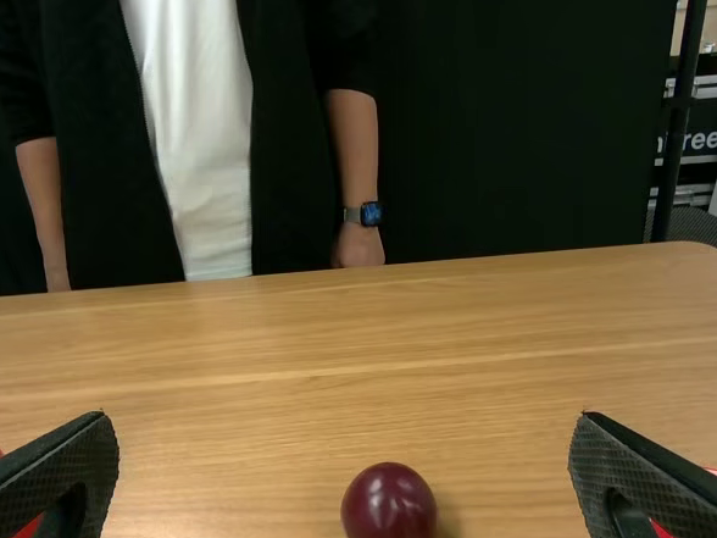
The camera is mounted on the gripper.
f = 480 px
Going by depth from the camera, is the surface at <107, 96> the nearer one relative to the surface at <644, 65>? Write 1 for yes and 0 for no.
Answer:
1
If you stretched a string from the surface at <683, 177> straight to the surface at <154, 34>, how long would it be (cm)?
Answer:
201.1 centimetres
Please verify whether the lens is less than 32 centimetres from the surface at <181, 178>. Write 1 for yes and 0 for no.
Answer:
0
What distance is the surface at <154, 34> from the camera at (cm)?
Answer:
55.6 centimetres
